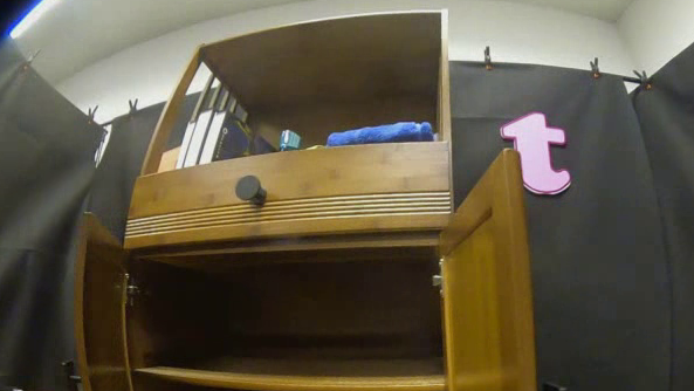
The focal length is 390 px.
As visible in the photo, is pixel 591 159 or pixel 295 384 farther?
pixel 591 159

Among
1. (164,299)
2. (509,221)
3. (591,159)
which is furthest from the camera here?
(591,159)

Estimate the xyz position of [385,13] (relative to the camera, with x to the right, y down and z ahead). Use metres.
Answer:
(0.047, -0.486, 0.791)

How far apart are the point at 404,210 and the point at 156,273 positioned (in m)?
0.508

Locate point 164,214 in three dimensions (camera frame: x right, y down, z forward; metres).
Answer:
(-0.321, 0.016, 0.604)

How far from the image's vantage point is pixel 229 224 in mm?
563

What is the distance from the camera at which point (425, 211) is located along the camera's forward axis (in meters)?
0.508

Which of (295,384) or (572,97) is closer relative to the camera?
(295,384)

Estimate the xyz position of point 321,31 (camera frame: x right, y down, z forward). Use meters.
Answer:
(-0.095, -0.453, 0.843)

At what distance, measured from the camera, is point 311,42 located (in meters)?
0.872

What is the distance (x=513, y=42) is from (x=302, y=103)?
1.707 metres

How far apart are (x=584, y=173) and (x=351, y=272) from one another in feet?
2.362

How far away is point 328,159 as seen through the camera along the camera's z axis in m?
0.577

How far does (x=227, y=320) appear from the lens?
2.872 feet

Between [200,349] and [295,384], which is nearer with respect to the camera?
[295,384]

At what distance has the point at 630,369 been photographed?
655 millimetres

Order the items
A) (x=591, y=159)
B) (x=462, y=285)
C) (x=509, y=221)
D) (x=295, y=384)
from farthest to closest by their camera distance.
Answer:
1. (x=591, y=159)
2. (x=295, y=384)
3. (x=462, y=285)
4. (x=509, y=221)

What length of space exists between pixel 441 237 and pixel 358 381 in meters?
0.265

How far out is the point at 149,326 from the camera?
2.008ft

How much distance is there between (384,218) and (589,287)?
26.12 inches

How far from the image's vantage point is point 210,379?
1.652 feet

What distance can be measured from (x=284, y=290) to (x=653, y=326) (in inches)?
38.36

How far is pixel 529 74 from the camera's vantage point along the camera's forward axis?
3.713 ft
